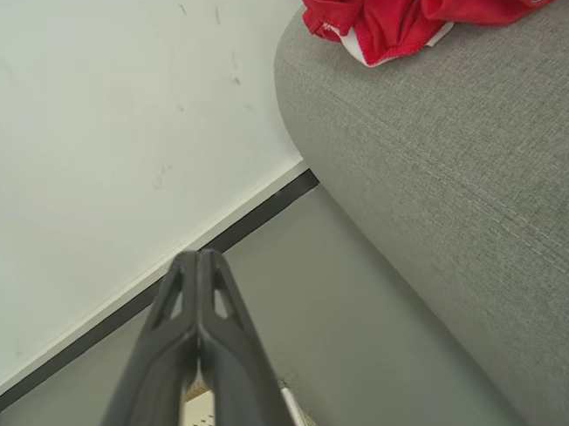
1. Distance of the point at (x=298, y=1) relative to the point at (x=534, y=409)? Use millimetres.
approx. 562 millimetres
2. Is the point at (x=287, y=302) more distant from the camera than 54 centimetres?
yes
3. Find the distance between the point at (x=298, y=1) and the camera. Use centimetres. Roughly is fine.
approx. 62 centimetres
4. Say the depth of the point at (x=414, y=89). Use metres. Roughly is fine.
approx. 0.30 metres
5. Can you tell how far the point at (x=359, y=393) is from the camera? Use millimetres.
approx. 531 millimetres
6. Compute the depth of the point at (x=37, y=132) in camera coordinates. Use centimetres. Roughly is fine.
approx. 58 centimetres
